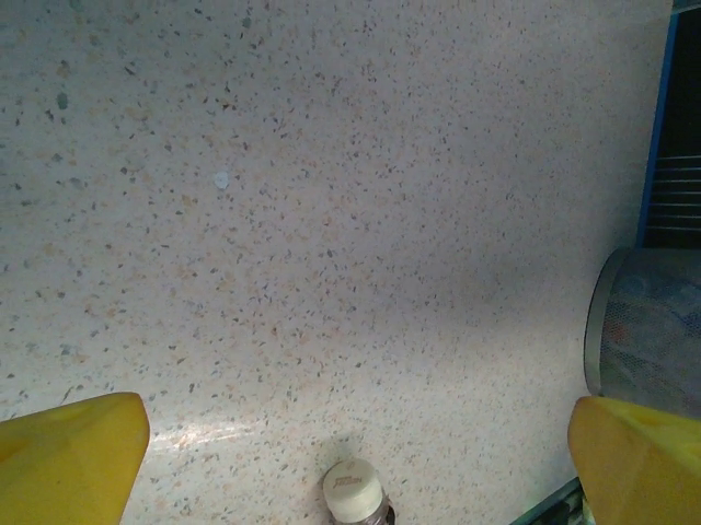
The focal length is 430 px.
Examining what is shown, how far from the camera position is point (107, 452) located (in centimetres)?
8.0

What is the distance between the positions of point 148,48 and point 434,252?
0.679 ft

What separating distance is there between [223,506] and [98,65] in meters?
0.203

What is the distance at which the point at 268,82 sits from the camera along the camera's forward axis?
200mm

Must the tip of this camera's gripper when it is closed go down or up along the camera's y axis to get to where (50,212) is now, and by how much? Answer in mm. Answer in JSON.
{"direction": "up", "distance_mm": 52}

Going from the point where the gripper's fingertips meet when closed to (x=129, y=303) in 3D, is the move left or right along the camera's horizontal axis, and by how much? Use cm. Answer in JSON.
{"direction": "left", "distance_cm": 8.9}

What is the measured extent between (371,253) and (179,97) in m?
0.133

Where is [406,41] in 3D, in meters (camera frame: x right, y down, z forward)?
(0.034, -0.134, 0.257)

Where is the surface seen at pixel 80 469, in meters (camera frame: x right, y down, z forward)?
(-0.047, 0.036, 0.073)

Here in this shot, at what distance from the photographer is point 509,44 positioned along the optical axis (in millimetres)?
336

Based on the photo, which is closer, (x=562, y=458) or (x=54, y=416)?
(x=54, y=416)

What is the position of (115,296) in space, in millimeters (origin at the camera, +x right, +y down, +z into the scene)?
(-92, 14, 165)

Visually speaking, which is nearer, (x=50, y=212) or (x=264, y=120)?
(x=50, y=212)

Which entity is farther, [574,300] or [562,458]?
[562,458]

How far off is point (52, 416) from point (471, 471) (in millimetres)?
367

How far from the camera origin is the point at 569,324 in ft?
1.577

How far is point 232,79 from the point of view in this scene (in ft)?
0.616

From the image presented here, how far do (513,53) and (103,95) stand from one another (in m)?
0.307

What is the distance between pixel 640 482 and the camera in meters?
0.071

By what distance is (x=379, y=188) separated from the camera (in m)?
0.256

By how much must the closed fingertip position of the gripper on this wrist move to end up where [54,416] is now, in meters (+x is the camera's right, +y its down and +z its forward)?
(-0.056, -0.006, -0.015)

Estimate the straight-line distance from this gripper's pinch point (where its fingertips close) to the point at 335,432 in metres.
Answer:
0.175

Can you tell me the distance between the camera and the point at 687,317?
1.476ft

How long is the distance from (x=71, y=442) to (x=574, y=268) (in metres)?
0.503

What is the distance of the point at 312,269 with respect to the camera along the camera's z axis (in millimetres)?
229

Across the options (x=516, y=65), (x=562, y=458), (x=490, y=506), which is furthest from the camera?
(x=562, y=458)

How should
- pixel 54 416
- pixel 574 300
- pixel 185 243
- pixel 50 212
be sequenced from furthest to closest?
pixel 574 300 → pixel 185 243 → pixel 50 212 → pixel 54 416
